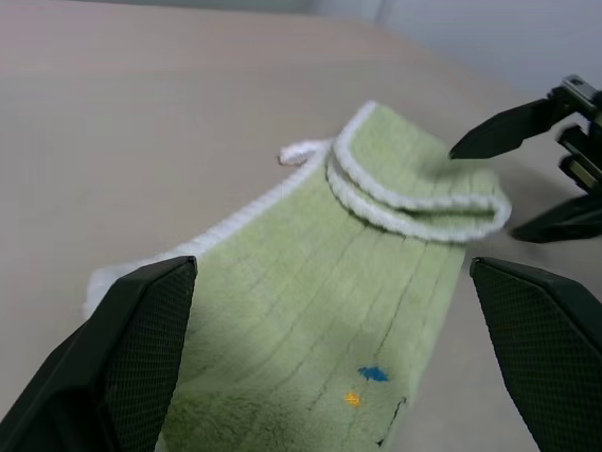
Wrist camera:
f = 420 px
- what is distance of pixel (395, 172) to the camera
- About 0.299 m
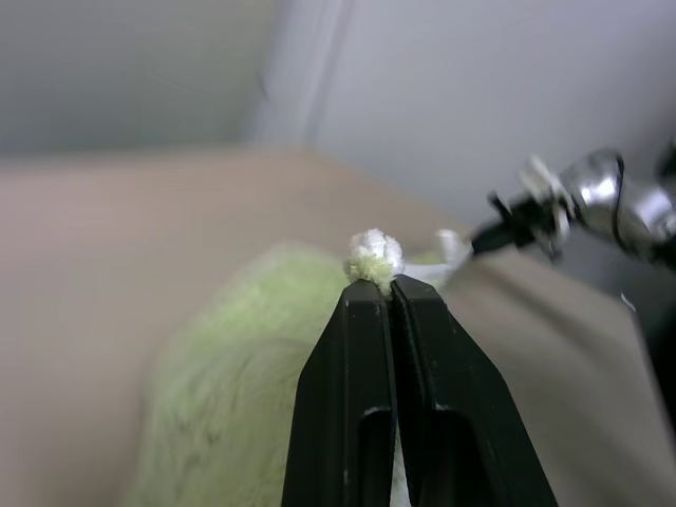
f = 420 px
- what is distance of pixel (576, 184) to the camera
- About 0.415 m
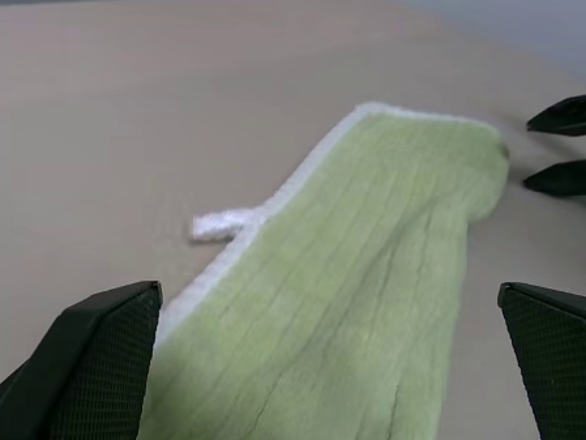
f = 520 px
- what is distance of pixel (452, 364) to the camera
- About 0.214 m
